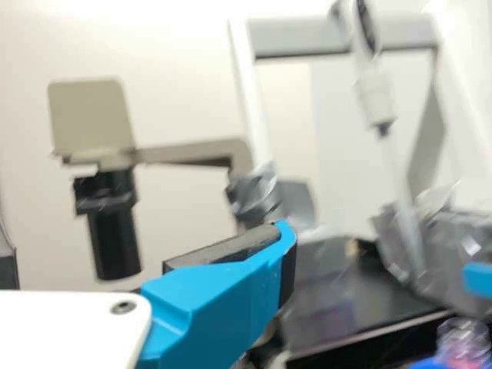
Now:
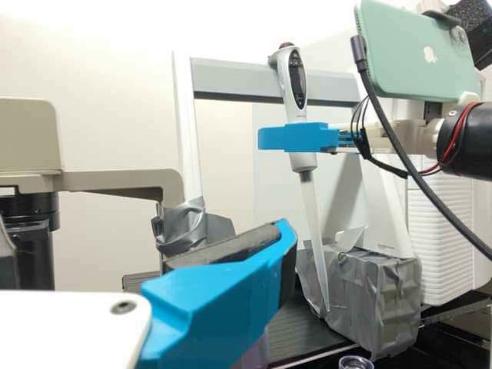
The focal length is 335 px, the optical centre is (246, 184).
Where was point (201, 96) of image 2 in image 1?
[263, 60]
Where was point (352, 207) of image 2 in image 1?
[436, 165]
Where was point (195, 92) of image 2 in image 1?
[256, 57]
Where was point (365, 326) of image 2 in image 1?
[462, 291]
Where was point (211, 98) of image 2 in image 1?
[273, 61]
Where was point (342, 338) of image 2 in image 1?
[435, 304]
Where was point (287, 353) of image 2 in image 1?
[374, 320]
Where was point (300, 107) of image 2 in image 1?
[370, 57]
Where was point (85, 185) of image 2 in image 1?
[160, 158]
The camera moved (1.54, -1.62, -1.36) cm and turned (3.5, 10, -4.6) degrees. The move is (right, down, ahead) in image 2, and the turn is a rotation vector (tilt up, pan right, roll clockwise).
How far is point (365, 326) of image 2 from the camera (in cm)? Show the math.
In image 1: (462, 291)
Lens distortion: small
With the camera's turn undone = (462, 291) rotated by (-3.5, -10, 4.6) degrees = (381, 317)
Shift in x = 381 - 365 = 16 px
Pixels from centre = 381 - 246 = 135 px
Depth = (focal length · move right - pixels from centre · move ahead) / shift = (335 · 1.54 - 135 · (-1.36)) / 16 = (515.9 - (-183.6)) / 16 = 699.5 / 16 = 43.7 cm
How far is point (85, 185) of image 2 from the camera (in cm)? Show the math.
In image 1: (160, 158)
Lens distortion: small
With the camera's turn undone = (160, 158) rotated by (-3.5, -10, 4.6) degrees = (96, 168)
Shift in y = 168 - 185 = -17 px
Pixels from centre = 168 - 184 = -16 px
Depth = (focal length · move down - pixels from centre · move ahead) / shift = (335 · (-1.62) - (-16) · (-1.36)) / (-17) = (-542.7 - 21.76) / (-17) = -564.46 / (-17) = 33.2 cm
